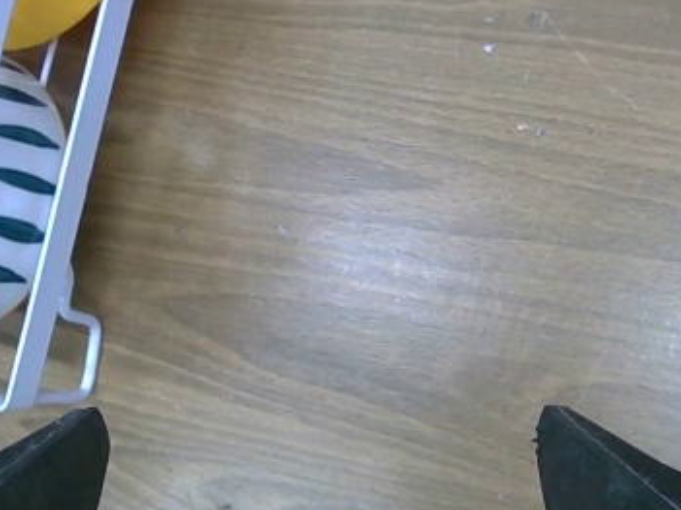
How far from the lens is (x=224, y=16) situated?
325 millimetres

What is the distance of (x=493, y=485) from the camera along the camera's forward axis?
0.263 m

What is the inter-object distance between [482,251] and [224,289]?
10.3cm

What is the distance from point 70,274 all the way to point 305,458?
11.3cm

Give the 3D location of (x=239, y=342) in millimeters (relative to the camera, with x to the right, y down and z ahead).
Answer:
(-40, 35, 301)

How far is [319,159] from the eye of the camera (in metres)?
0.303

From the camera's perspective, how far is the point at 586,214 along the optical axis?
0.268 m

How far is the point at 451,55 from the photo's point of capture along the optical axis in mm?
293

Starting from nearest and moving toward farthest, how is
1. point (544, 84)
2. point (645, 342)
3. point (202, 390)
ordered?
point (645, 342) → point (544, 84) → point (202, 390)

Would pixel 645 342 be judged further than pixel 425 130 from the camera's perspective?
No

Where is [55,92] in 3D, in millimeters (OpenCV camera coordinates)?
(-127, -72, 346)

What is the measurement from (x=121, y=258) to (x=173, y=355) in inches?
1.90

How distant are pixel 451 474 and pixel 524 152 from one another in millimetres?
119

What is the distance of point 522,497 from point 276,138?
6.53 inches

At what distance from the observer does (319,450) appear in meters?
0.284

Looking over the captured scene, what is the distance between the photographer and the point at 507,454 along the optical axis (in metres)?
0.263

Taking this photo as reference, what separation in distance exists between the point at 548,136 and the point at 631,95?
0.031m

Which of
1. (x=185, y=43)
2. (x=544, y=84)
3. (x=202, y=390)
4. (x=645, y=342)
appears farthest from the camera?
(x=185, y=43)

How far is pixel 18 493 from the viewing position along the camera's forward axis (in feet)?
0.356

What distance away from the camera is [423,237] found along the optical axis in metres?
0.285

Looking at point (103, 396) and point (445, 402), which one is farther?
point (103, 396)

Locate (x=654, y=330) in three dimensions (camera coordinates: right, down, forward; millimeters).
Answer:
(107, 26, 255)

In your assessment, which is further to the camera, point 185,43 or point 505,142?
point 185,43
